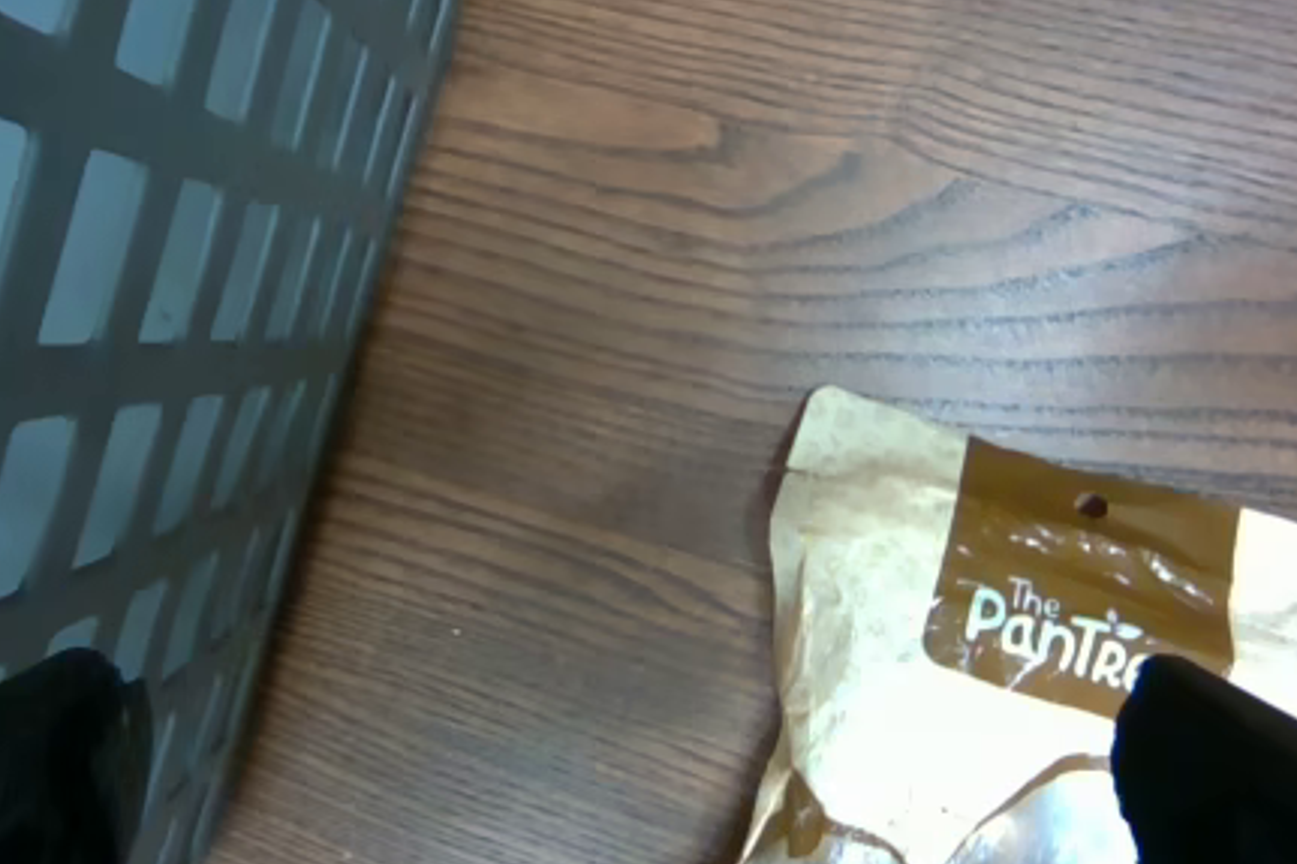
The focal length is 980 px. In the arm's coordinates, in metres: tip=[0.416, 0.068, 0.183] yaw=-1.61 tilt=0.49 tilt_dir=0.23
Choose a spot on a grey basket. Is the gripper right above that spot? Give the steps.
Grey basket: pixel (43, 46)
Where the gripper would land: (686, 494)
Error right in the image ~ -0.065 m
Error up in the image ~ 0.070 m
Image right, in the arm's axes = (cos(yaw), sin(yaw)) = (cos(-1.61), sin(-1.61)) = (-0.039, -0.999)
Image up, in the arm's axes = (-sin(yaw), cos(yaw)) = (0.999, -0.039)
Move = error right * image right + error up * image up = -0.065 * (-0.039, -0.999) + 0.070 * (0.999, -0.039) = (0.072, 0.062) m
Goal = tip + move = (0.416, 0.068) + (0.072, 0.062) = (0.488, 0.130) m
Length of the move = sqrt(0.072**2 + 0.062**2) = 0.095 m
Lined up (within 0.02 m)? 0.095 >= 0.02, so no
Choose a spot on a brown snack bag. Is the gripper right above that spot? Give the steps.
Brown snack bag: pixel (994, 573)
Where the gripper would land: (686, 494)
Error right in the image ~ 0.078 m
Error up in the image ~ -0.015 m
Image right, in the arm's axes = (cos(yaw), sin(yaw)) = (cos(-1.61), sin(-1.61)) = (-0.039, -0.999)
Image up, in the arm's axes = (-sin(yaw), cos(yaw)) = (0.999, -0.039)
Move = error right * image right + error up * image up = 0.078 * (-0.039, -0.999) + (-0.015) * (0.999, -0.039) = (-0.018, -0.077) m
Goal = tip + move = (0.416, 0.068) + (-0.018, -0.077) = (0.398, -0.009) m
Length of the move = sqrt((-0.018)**2 + (-0.077)**2) = 0.079 m
Lined up (within 0.02 m)? 0.079 >= 0.02, so no
